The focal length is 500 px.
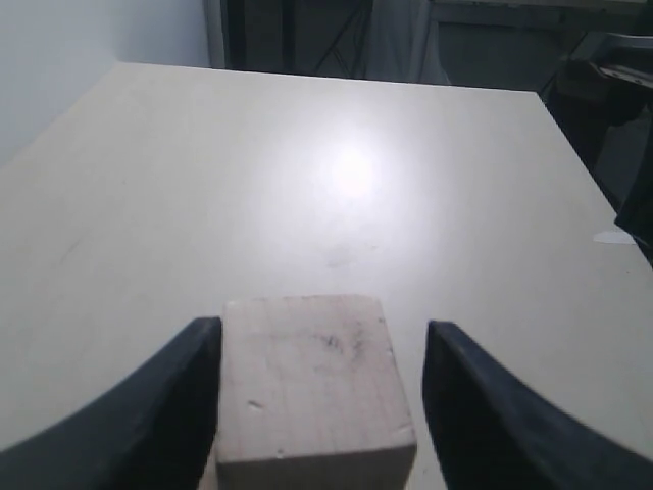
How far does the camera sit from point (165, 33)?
1062 millimetres

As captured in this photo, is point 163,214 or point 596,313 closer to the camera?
point 596,313

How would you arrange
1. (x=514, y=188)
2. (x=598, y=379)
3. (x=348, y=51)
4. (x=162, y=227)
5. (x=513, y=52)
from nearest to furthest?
(x=598, y=379) < (x=162, y=227) < (x=514, y=188) < (x=513, y=52) < (x=348, y=51)

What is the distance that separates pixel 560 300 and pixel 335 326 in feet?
1.31

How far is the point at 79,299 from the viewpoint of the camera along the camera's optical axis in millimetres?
428

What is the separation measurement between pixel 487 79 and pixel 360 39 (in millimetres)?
846

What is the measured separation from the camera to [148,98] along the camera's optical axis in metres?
0.75

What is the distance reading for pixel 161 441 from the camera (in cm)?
7.8

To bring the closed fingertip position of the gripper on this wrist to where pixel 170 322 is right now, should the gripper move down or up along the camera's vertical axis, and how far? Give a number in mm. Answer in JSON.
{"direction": "down", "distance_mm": 50}

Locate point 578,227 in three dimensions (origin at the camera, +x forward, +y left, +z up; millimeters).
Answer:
(544, -272, -5)

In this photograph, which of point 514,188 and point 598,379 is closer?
point 598,379

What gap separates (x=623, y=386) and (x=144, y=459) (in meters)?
0.41

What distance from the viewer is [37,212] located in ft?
1.71

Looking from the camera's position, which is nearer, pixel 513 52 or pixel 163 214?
pixel 163 214

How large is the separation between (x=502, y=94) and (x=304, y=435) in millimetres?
824

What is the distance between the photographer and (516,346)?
0.41 meters

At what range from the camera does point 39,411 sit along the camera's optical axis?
346 mm

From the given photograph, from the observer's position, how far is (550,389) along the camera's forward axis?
0.38 m

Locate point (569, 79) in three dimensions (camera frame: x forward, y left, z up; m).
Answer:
(1.902, -0.920, 0.537)

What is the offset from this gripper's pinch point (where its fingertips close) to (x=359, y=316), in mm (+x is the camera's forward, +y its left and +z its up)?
(0, -7, 9)

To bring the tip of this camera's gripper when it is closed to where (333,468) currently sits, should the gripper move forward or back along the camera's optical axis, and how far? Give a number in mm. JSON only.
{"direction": "back", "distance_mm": 22}

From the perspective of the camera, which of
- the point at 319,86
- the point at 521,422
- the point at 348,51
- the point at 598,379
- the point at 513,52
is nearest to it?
the point at 521,422

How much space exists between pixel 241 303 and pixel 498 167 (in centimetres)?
57.3

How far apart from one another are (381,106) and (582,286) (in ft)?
1.34

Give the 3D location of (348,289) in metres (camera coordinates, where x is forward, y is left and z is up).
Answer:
(0.453, -0.022, -0.061)

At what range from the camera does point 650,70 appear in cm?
27.8

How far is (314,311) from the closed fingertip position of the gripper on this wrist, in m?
0.01
